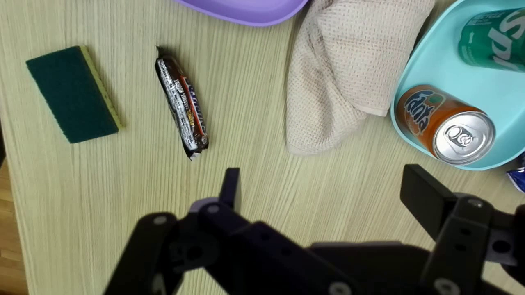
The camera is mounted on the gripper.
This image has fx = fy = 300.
Who's farther from the camera here, the green Sprite can near (496, 41) or the dark-wrapped chocolate bar near (183, 108)? Answer in JSON. Answer: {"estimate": "dark-wrapped chocolate bar"}
Not the length, the width: how wide is the green sponge near (76, 94) (cm)? Answer in JSON. Answer: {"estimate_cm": 7.2}
Whats the length of the green sponge near (76, 94)
Give it in cm. Answer in JSON. Answer: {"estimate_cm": 10.9}
What depth does the camera see the crumpled beige cloth near (348, 70) at (cm)? Answer in JSON. Answer: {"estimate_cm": 29.4}
Need the farther of the orange Fanta can near (447, 123) and the teal dish near (472, 91) from the camera. Answer in JSON. Answer: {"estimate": "teal dish"}
